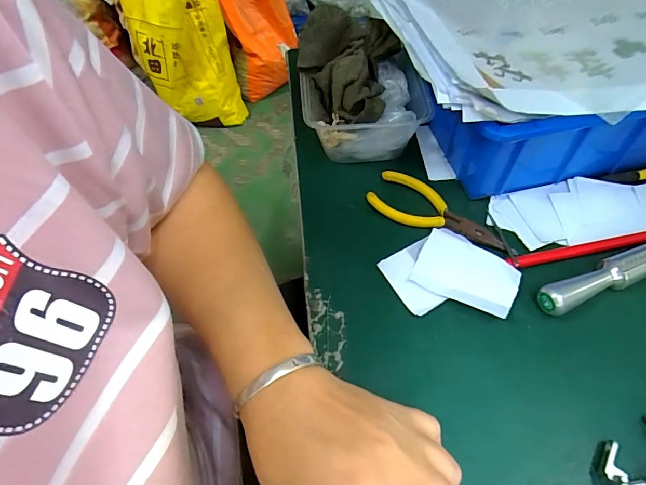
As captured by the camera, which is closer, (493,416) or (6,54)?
(6,54)

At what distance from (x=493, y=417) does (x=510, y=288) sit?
0.09m

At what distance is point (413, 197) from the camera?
34.3cm

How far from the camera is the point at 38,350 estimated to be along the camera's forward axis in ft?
0.49

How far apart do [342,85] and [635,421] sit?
322 millimetres

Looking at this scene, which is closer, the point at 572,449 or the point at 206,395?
the point at 572,449

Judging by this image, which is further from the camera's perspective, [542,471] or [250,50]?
[250,50]

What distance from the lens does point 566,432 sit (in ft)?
0.80

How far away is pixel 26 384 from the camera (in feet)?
0.48

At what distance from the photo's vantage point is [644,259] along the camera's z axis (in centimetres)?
28.2

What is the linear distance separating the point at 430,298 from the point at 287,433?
0.474 ft

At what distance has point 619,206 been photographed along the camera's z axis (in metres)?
0.33

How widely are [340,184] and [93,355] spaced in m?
0.25

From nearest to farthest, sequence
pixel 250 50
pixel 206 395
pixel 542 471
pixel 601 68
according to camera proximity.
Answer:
pixel 542 471
pixel 601 68
pixel 206 395
pixel 250 50

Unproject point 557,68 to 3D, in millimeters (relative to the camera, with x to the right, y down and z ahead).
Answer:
(179, -132, 286)

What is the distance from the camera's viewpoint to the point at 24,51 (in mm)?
142

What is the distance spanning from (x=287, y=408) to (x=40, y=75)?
0.18m

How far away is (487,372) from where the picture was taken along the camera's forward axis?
0.27 m

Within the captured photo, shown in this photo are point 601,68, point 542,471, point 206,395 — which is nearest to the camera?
point 542,471

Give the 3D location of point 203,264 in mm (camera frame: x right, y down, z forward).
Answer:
(-76, 14, 258)

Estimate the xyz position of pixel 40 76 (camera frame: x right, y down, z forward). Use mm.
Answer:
(-103, -61, 147)

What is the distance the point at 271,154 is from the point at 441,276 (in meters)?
1.28

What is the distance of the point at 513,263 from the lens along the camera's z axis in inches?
11.77
